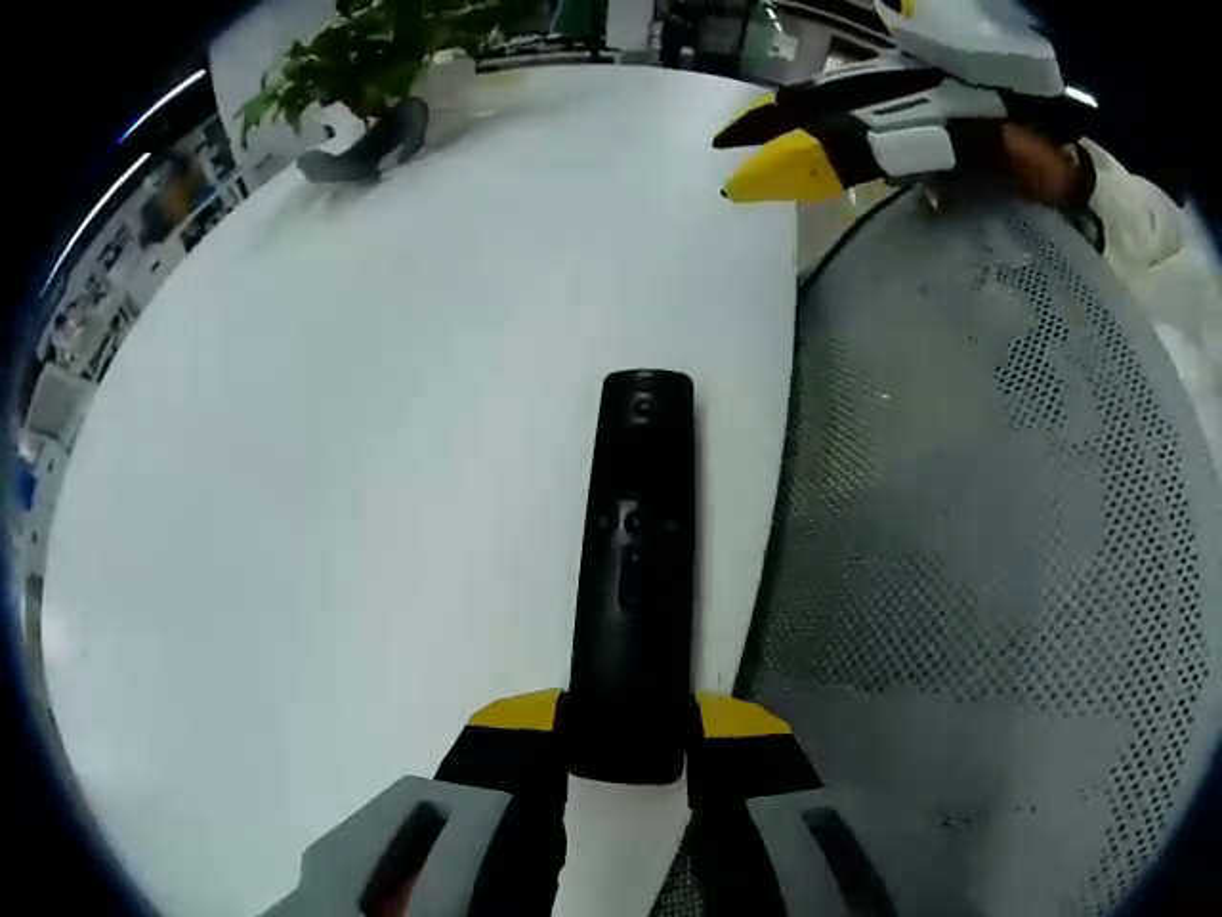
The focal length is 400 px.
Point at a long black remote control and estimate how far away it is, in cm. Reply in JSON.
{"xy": [625, 715], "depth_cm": 10.1}
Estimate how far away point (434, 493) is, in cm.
15.2
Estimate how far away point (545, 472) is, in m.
0.158
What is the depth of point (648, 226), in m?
0.233
